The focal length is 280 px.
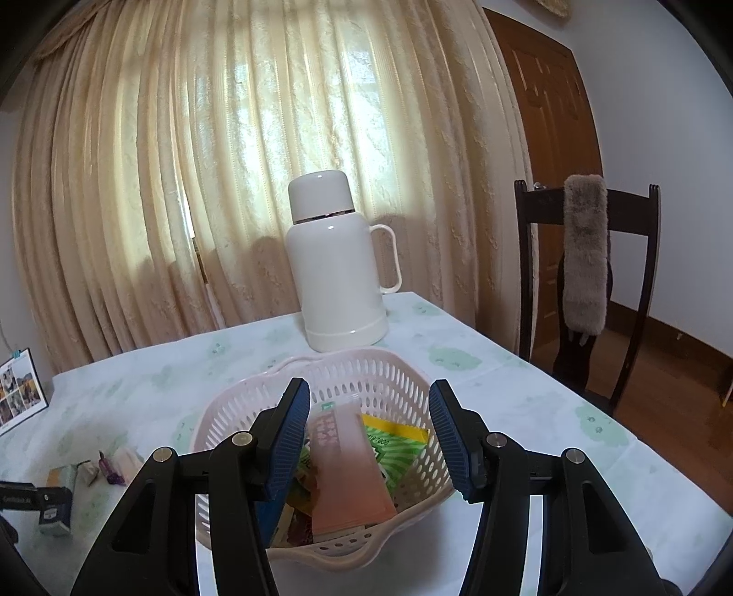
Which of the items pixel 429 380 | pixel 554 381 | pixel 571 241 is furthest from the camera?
pixel 571 241

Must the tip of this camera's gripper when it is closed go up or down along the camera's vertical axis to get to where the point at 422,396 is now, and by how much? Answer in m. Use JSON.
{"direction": "down", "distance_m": 0.022}

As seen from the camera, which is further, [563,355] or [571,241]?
[563,355]

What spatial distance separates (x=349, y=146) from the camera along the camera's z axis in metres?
0.799

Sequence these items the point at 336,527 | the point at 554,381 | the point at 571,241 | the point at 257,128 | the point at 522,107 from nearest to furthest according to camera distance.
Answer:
the point at 336,527, the point at 554,381, the point at 571,241, the point at 257,128, the point at 522,107

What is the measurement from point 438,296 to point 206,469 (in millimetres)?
1072

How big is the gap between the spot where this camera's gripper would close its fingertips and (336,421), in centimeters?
6.4

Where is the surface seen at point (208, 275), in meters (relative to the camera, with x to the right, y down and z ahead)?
(-0.537, -0.119, 0.843)

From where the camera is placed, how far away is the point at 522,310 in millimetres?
720

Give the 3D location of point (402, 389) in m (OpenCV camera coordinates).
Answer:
(0.027, 0.060, 0.209)

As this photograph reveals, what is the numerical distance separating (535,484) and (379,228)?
357 millimetres

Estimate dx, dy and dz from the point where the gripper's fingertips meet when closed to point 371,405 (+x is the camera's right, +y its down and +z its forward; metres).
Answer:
(0.003, 0.046, 0.106)

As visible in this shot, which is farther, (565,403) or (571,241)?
(571,241)

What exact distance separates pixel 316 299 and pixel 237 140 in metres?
0.759

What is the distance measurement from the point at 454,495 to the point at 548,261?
59.34 inches

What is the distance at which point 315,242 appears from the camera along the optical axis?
34.4cm

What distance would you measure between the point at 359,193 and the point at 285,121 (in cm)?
35.6

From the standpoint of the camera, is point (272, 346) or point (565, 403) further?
point (272, 346)

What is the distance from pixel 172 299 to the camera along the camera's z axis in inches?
30.83

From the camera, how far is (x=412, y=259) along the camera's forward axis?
1.033 metres

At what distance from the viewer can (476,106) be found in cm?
83.2

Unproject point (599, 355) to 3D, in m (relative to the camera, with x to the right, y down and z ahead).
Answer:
(1.411, 0.274, 1.262)

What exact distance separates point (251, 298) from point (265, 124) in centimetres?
56.3

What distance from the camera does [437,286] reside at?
1.065 m

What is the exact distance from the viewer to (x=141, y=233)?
0.747m

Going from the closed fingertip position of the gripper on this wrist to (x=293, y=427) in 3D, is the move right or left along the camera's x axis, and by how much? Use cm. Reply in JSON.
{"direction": "left", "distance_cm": 2.7}

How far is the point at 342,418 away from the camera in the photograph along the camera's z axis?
0.179 metres
